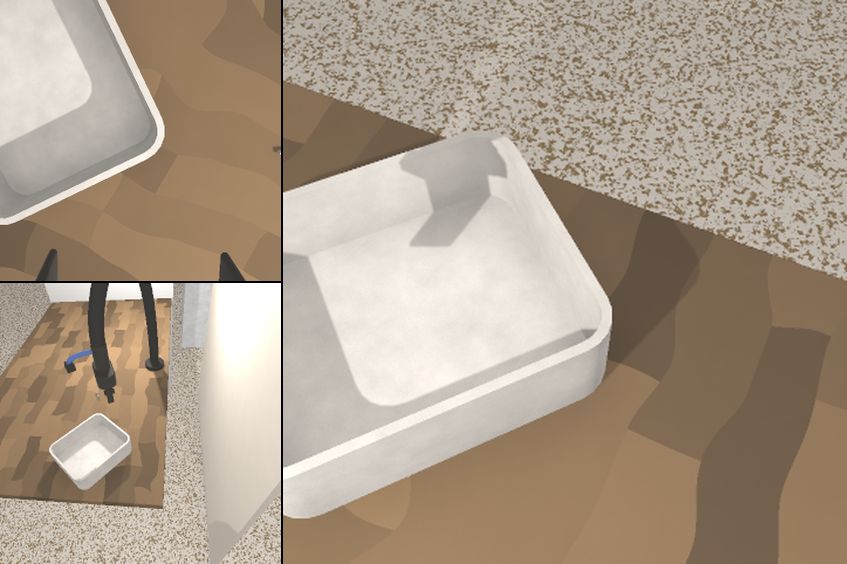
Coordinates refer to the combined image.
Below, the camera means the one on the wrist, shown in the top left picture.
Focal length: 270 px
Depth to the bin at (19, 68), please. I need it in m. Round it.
About 0.28m.
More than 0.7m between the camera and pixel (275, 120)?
Nope.
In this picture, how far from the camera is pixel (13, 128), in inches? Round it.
About 11in.
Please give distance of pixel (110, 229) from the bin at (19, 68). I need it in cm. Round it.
About 21cm.
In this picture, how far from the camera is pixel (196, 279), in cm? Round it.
About 33cm.
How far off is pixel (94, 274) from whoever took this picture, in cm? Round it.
About 32cm.
